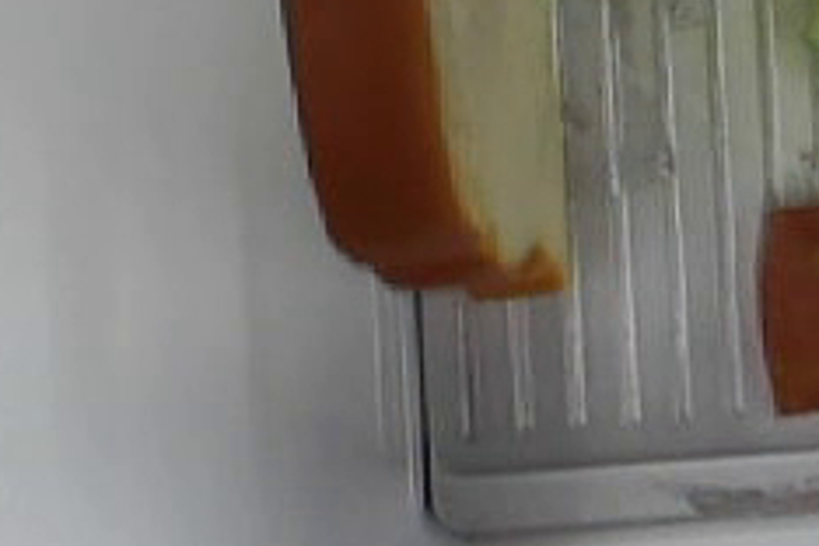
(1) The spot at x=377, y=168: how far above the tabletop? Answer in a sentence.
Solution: Measured up from the tabletop, the spot at x=377, y=168 is at 0.12m.
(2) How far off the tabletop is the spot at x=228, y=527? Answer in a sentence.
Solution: Relative to the tabletop, the height of the spot at x=228, y=527 is 0.00m.
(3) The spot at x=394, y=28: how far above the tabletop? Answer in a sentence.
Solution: Relative to the tabletop, the height of the spot at x=394, y=28 is 0.13m.
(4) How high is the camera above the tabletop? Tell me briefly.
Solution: The lens's height over the tabletop is 0.34m.
